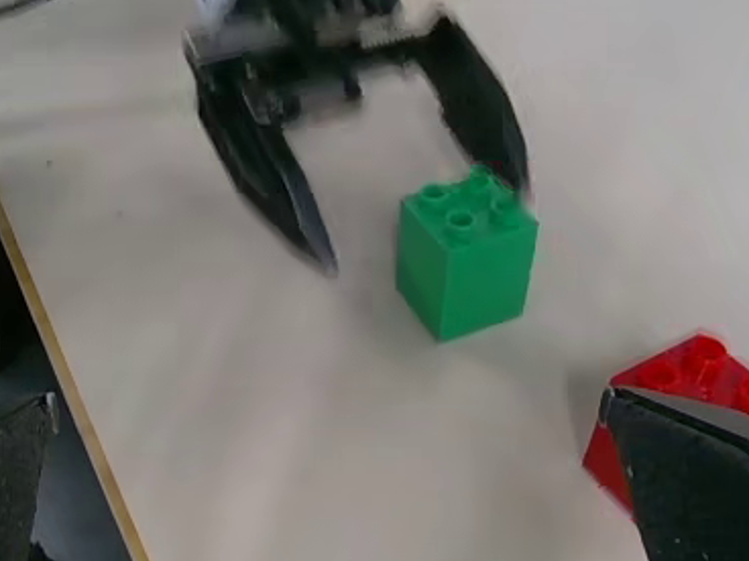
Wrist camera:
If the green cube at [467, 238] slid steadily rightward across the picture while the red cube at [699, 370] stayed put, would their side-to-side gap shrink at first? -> Yes.
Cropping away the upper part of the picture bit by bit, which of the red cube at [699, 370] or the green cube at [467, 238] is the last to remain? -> The red cube.
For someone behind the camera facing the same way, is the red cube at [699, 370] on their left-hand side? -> No.
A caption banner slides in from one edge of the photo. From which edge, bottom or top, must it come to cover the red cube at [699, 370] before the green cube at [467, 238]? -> Bottom.
